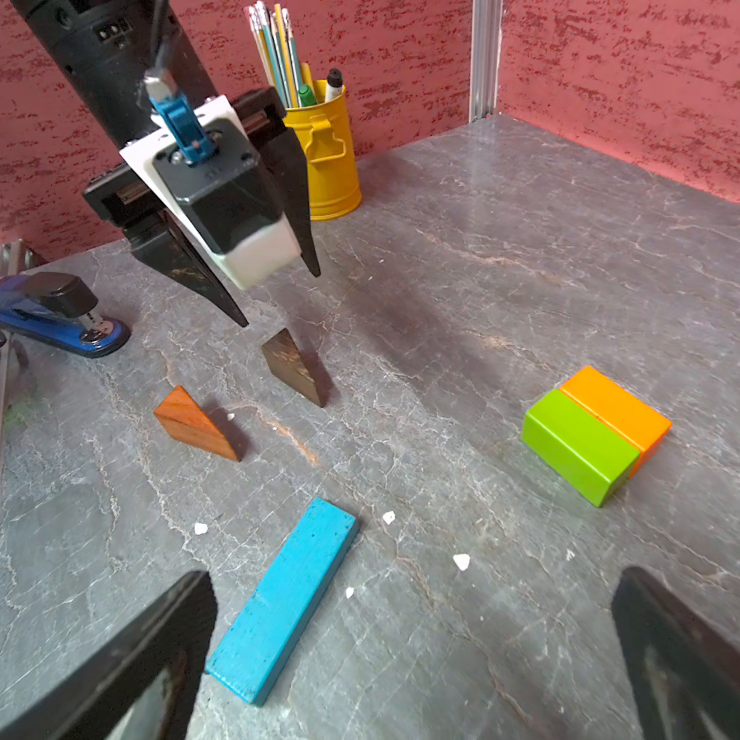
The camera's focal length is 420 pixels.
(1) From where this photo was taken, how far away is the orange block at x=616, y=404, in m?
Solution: 0.258 m
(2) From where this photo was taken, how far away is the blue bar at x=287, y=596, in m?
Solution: 0.212 m
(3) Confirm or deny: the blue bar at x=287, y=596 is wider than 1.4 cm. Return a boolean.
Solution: True
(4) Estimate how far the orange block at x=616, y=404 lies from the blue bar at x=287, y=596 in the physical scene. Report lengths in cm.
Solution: 21.5 cm
